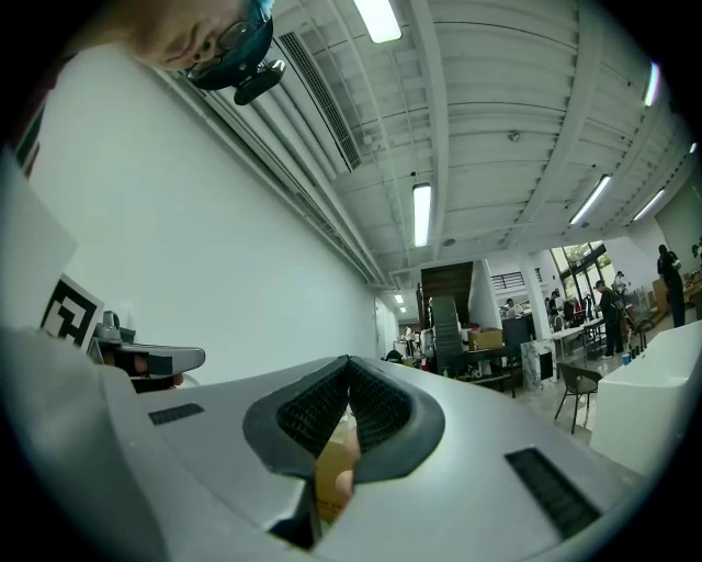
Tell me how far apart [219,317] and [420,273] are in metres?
3.481

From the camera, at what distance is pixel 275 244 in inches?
54.74

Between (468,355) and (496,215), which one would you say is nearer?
(496,215)

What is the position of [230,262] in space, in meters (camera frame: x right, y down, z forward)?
(-0.810, -0.093, 0.949)

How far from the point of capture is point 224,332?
817 mm

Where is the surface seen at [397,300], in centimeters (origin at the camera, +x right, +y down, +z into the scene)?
(114.7, 60.0, 412.5)

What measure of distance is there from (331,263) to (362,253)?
0.570m

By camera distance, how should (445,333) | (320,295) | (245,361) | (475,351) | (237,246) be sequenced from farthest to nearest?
1. (445,333)
2. (475,351)
3. (320,295)
4. (237,246)
5. (245,361)

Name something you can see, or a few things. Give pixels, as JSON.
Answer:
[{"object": "white block", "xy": [658, 384]}]

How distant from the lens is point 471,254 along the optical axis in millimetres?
2965

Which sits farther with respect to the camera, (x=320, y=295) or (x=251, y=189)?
(x=320, y=295)

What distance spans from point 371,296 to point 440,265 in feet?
5.789

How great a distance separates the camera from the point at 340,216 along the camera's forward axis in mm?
1904

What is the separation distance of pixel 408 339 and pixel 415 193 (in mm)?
4778

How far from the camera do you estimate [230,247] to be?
3.147ft

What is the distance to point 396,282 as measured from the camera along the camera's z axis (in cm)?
369.5

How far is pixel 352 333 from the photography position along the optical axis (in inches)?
105.11

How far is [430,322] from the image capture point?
321.9 centimetres
